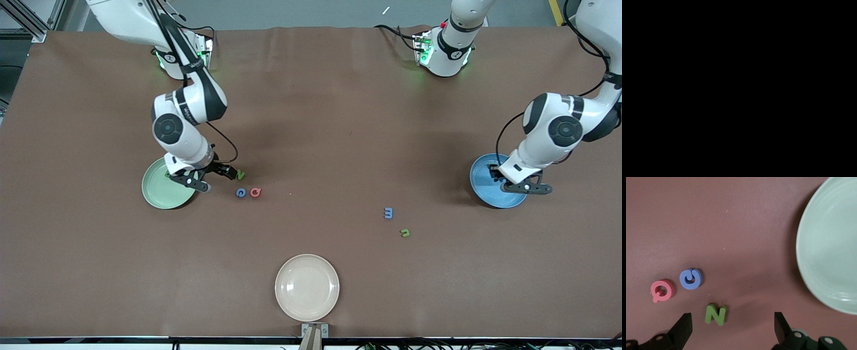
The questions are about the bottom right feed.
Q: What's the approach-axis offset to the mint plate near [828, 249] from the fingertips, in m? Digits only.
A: 0.042
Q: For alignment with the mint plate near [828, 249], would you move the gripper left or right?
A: right
